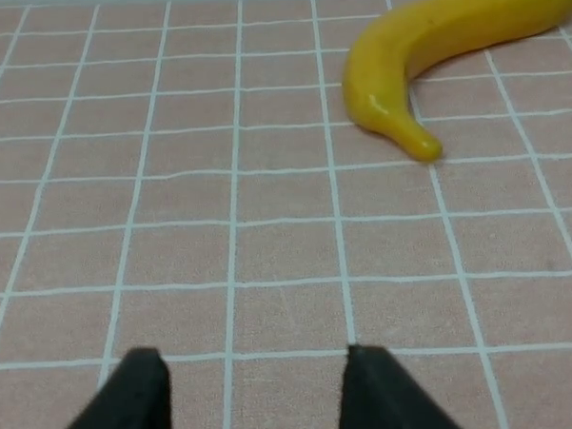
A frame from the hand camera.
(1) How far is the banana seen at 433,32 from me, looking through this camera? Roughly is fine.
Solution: 45 cm
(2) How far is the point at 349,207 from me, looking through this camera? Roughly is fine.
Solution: 38 cm
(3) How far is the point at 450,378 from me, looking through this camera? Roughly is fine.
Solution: 31 cm
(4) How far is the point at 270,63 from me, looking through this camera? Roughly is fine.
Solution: 48 cm
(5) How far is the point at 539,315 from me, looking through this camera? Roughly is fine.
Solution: 33 cm
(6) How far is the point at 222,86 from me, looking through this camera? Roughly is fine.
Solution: 46 cm
